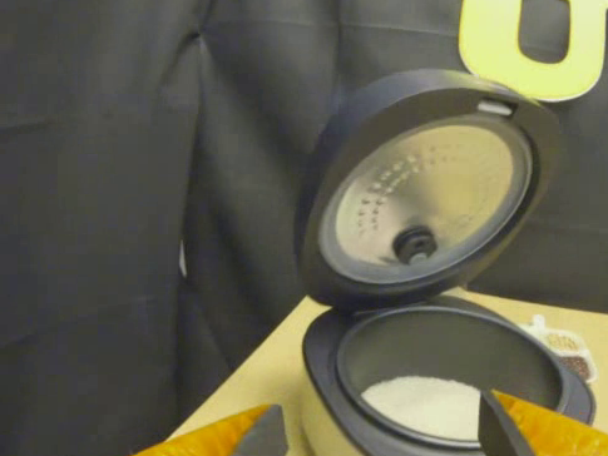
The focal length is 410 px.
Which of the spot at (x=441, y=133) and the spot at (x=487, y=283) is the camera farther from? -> the spot at (x=487, y=283)
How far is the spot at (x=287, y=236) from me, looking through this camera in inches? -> 36.2 in
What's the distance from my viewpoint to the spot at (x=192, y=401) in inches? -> 39.7 in
